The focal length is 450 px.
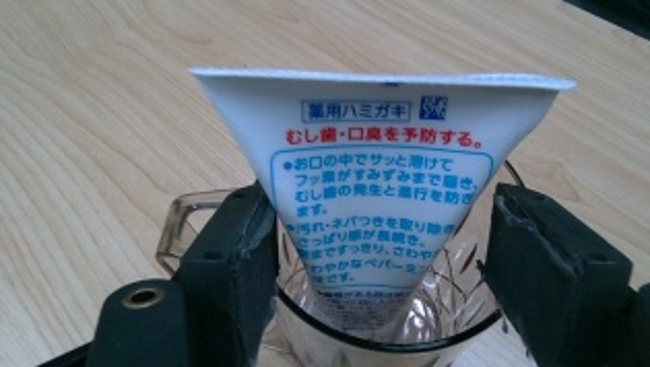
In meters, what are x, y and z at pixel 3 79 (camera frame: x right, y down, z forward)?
(-0.209, -0.068, 0.305)

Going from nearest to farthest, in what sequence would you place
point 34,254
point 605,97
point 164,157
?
point 34,254, point 164,157, point 605,97

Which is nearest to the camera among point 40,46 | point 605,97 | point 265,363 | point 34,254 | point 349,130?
point 349,130

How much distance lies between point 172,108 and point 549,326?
26.1cm

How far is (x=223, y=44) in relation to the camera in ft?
1.065

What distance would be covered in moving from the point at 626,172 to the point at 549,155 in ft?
0.145

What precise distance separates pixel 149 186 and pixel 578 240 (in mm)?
225

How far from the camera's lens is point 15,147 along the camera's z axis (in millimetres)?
269

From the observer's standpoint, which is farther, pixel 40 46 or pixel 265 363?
pixel 40 46

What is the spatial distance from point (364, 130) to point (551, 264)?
0.133 feet

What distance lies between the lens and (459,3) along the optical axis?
355mm

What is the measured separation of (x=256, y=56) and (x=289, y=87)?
0.267 meters

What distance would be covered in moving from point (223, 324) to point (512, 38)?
0.327 meters

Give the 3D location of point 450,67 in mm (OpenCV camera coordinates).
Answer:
(87, -80, 309)

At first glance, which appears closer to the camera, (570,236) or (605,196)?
(570,236)

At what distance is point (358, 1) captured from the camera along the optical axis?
0.357 meters

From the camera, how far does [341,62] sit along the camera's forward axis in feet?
1.025

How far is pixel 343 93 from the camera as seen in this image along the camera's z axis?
0.210 ft

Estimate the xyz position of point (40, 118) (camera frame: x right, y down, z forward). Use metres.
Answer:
(-0.173, -0.039, 0.283)

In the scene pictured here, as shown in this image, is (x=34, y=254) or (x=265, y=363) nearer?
(x=265, y=363)

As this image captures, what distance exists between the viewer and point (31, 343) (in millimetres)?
200

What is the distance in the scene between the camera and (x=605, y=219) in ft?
0.766

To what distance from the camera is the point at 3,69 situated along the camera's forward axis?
31.1 cm
